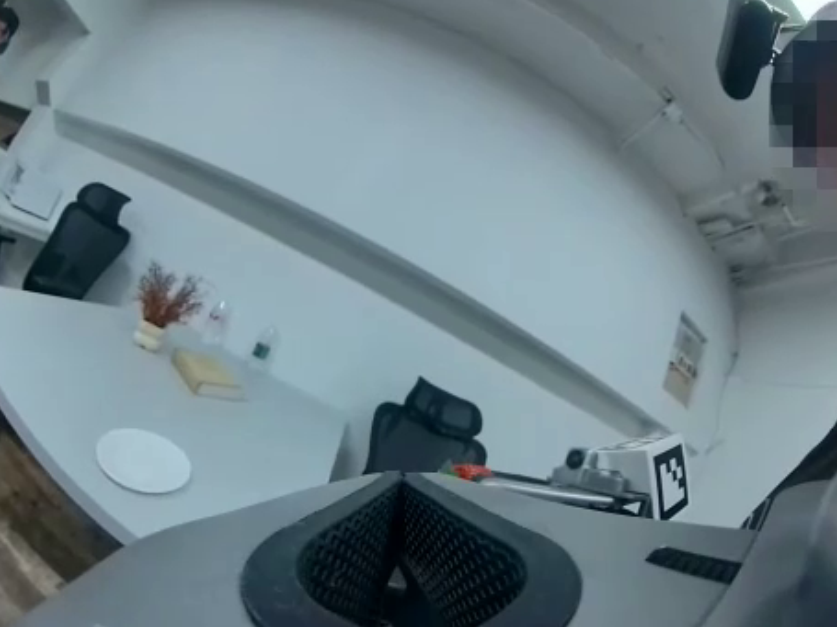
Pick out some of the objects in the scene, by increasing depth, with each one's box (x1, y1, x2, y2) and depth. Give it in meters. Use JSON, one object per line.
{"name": "white vase", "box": [132, 320, 166, 353], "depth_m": 0.683}
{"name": "yellow book", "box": [173, 349, 245, 401], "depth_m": 0.691}
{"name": "dried red flower bouquet", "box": [136, 261, 202, 329], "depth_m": 0.694}
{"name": "black office chair", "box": [364, 377, 487, 473], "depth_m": 1.053}
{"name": "clear glass bottle", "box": [202, 300, 232, 346], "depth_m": 1.145}
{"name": "clear glass bottle", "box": [248, 325, 280, 371], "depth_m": 1.156}
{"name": "clear glass bottle", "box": [189, 278, 221, 340], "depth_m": 1.170}

